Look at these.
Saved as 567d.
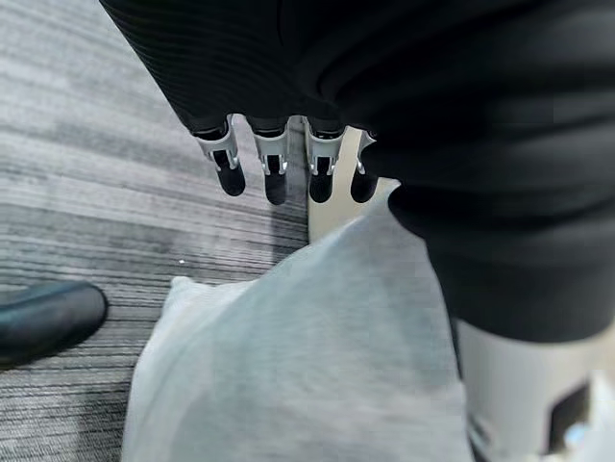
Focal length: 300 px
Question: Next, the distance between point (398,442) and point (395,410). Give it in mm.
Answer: Approx. 7 mm.

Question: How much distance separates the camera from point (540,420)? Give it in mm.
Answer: Approx. 57 mm.

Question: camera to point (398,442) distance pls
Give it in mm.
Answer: Approx. 70 mm.

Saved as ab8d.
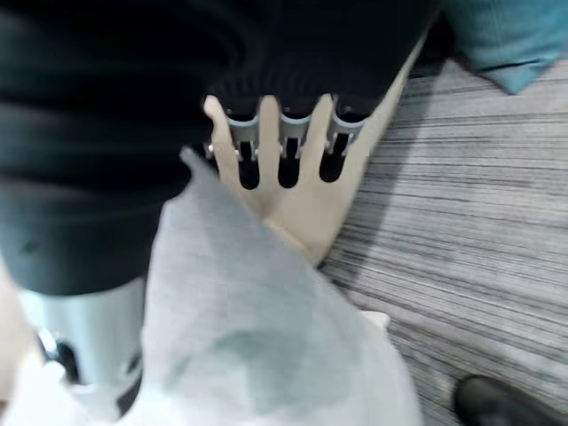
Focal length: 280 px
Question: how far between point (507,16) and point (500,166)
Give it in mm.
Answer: Approx. 200 mm.

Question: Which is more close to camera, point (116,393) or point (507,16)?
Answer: Point (116,393).

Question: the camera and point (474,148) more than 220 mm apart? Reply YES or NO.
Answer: YES.

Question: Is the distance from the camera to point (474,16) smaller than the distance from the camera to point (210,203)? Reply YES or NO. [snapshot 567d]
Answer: YES.

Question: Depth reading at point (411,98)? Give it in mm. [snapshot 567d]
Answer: Approx. 53 mm.

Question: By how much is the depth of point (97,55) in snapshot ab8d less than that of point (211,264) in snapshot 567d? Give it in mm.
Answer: 363 mm.

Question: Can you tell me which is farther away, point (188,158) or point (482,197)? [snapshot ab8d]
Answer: Point (482,197).

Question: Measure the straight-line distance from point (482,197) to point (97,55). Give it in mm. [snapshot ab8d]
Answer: Approx. 471 mm.

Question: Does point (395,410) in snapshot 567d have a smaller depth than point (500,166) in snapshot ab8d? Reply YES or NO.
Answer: YES.

